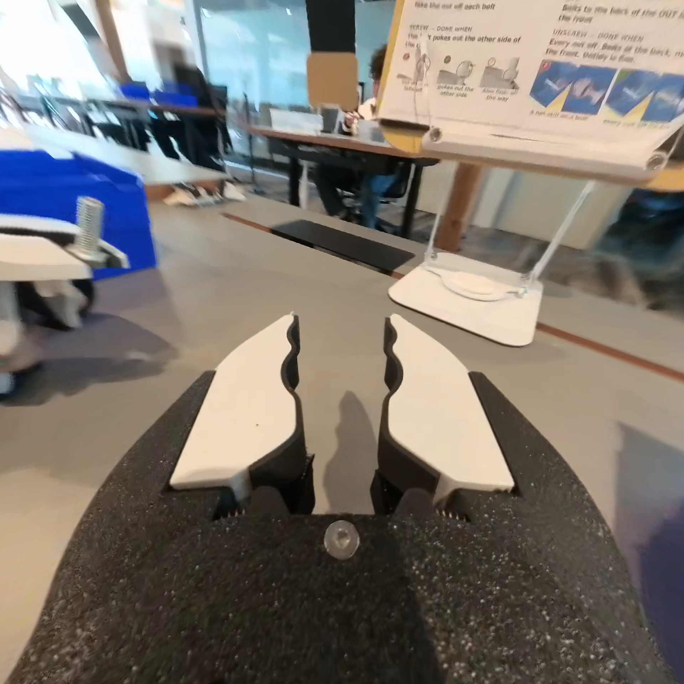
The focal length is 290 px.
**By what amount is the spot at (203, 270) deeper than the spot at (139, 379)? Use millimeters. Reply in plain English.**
Depth difference is 149 mm.

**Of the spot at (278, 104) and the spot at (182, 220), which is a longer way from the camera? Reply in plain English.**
The spot at (278, 104) is further.

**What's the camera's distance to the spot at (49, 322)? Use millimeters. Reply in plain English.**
It's about 172 mm away.

